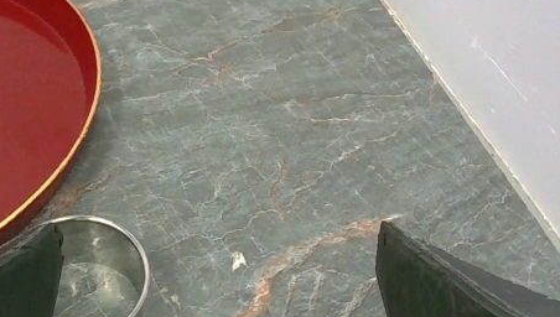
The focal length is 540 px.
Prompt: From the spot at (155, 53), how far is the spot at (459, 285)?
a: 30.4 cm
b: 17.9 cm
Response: a: 30.4 cm

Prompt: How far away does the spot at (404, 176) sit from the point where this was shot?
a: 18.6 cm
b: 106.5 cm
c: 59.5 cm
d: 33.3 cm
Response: d: 33.3 cm

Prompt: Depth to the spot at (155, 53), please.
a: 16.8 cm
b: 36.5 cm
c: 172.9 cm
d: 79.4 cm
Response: b: 36.5 cm

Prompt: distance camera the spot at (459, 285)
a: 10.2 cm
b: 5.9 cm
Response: a: 10.2 cm

